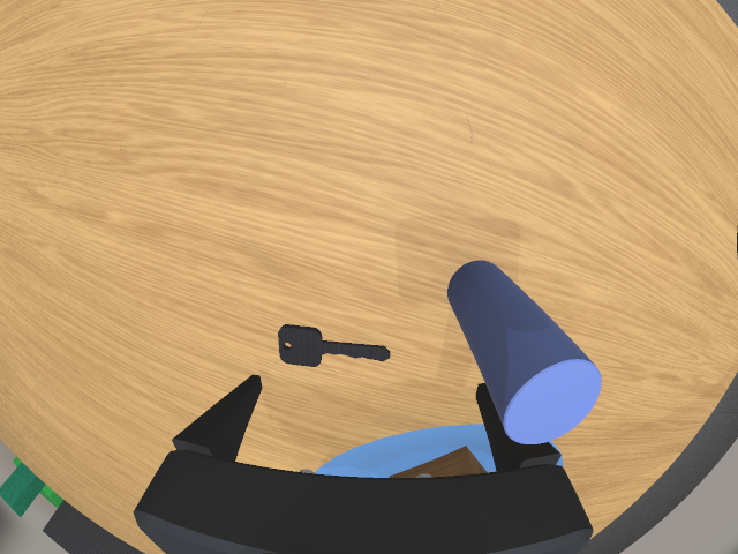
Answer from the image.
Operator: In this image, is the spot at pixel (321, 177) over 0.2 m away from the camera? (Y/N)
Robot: N
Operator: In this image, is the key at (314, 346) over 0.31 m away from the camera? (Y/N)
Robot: N
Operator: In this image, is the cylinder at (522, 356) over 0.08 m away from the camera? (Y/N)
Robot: N
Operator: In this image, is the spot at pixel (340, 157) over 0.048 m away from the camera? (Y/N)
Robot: Y
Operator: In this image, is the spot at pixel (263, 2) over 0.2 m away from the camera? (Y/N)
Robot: N
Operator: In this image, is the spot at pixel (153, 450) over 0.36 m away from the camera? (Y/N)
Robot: N
